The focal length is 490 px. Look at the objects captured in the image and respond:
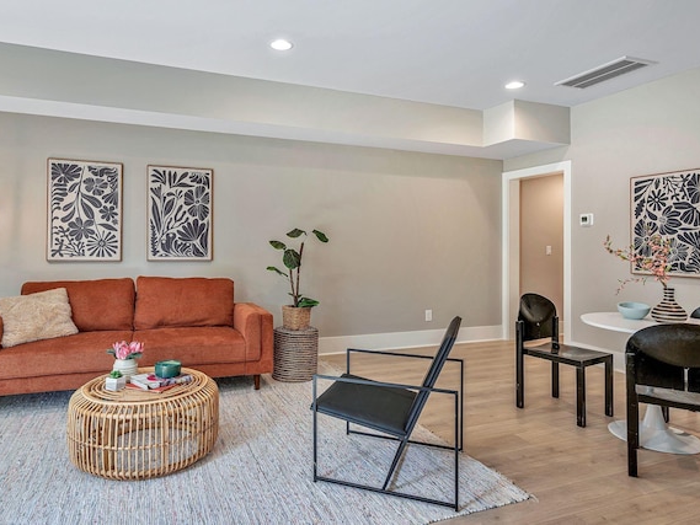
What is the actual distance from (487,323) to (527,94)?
2.69 m

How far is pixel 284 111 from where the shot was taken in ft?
14.2

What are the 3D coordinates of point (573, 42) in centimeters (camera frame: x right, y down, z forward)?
(154, -151, 338)

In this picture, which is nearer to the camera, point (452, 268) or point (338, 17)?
point (338, 17)

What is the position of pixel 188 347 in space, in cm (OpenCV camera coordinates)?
(-118, 62, 355)

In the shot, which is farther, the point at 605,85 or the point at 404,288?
the point at 404,288

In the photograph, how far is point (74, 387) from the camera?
3292 millimetres

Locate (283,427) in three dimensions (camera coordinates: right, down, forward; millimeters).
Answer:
(-420, 1039, 3076)

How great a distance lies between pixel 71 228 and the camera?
4218 mm

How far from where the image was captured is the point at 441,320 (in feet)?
18.7

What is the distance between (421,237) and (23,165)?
3.90m

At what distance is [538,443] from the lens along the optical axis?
289 cm

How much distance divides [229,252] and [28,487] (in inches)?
108

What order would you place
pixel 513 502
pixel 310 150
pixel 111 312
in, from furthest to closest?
pixel 310 150 → pixel 111 312 → pixel 513 502

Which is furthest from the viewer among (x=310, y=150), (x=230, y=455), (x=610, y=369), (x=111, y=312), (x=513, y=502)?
(x=310, y=150)

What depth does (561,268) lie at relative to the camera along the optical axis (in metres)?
6.59

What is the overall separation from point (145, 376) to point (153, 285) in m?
1.61

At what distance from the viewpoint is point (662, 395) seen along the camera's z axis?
2.56 metres

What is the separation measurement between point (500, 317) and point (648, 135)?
259 centimetres

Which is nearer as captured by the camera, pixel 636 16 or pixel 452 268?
pixel 636 16

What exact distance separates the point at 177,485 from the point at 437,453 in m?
1.37

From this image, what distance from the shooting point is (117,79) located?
12.4 feet

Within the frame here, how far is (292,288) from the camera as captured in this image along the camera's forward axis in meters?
4.69
